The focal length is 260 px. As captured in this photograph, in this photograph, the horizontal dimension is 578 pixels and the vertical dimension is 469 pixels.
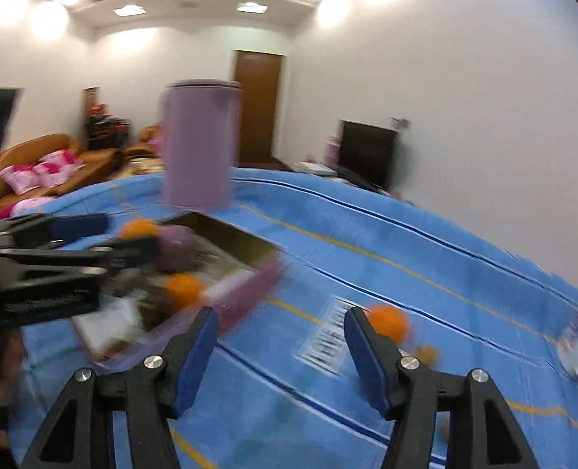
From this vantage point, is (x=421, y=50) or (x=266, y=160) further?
(x=266, y=160)

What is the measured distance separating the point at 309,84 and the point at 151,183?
3292 millimetres

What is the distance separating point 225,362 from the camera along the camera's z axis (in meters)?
0.176

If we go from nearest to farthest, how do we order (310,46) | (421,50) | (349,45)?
(421,50), (349,45), (310,46)

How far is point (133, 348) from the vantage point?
0.121m

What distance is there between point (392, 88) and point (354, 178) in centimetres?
85.3

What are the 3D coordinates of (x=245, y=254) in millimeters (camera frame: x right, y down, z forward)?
(-51, 24, 294)

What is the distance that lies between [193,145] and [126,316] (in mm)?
284

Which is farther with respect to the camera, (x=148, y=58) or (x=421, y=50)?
(x=148, y=58)

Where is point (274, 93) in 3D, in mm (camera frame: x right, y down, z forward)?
(-236, -2478, 4013)

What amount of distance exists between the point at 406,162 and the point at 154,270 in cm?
182.1

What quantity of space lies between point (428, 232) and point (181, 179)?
41.0 centimetres

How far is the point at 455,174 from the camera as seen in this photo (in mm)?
1277

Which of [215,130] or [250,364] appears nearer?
[250,364]

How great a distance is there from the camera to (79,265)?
0.298ft

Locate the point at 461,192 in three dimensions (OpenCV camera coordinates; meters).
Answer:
(1.012, -0.254, 1.246)

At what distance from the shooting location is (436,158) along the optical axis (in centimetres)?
140.8

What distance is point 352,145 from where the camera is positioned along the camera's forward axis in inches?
81.17

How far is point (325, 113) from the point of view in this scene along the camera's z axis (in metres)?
2.750

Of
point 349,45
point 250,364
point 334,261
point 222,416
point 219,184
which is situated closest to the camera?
point 222,416

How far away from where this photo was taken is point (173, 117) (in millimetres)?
364

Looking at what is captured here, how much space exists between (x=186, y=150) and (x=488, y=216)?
1.429 m

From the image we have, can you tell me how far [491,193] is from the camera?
104.4cm
